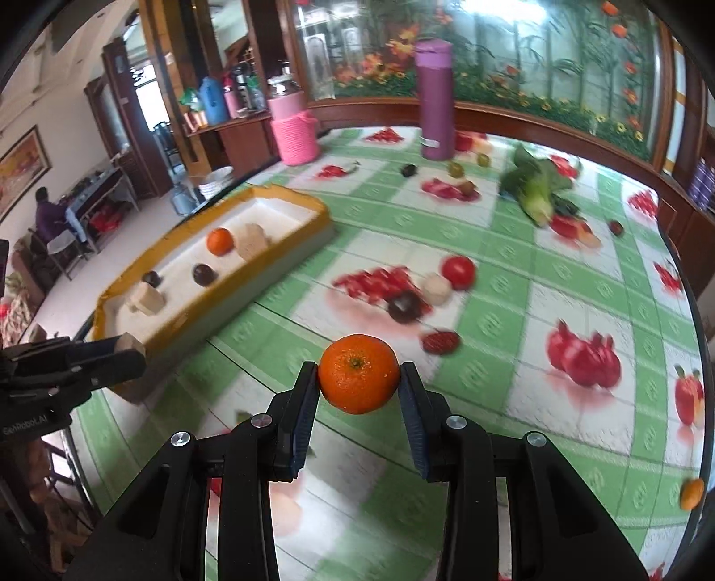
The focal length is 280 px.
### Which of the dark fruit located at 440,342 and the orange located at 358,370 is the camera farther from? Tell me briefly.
The dark fruit.

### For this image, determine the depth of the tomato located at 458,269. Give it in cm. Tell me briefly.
Around 21.9 centimetres.

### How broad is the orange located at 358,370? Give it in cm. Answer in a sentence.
My estimate is 3.3 centimetres.

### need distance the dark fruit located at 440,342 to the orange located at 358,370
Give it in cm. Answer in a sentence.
They're about 10.5 centimetres apart.

